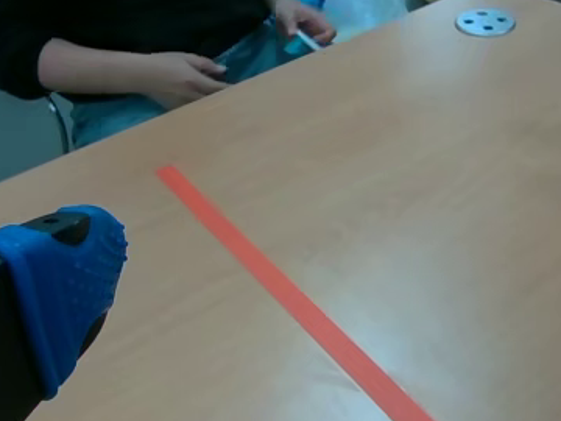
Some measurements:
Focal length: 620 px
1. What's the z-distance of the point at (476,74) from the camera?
686mm
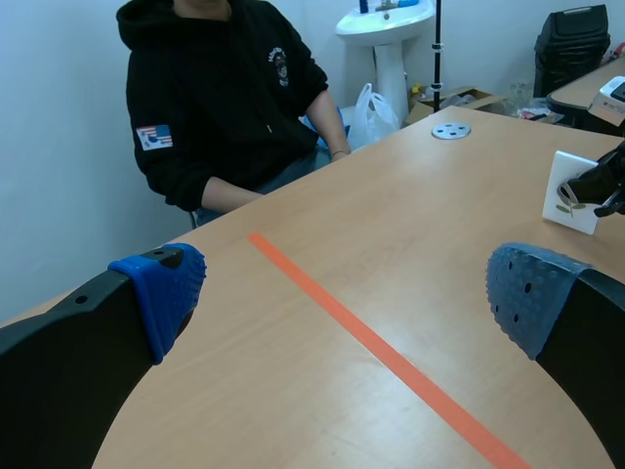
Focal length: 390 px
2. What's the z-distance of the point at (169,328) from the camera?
98mm
